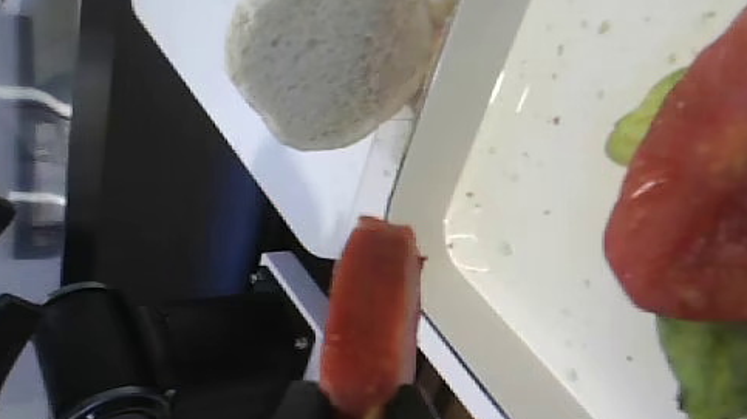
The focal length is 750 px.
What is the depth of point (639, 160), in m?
0.201
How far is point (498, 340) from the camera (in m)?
0.286
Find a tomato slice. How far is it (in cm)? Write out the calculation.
Position in the image: (727, 229)
Edge pixels: (726, 33), (726, 320)
Span in pixels = 320 - 33 = 287 px
True span ≈ 6.9 cm
Distance from the camera = focal length · true span / span in pixels = 750 · 6.9 / 287 = 18.0 cm
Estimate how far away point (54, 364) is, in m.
0.439
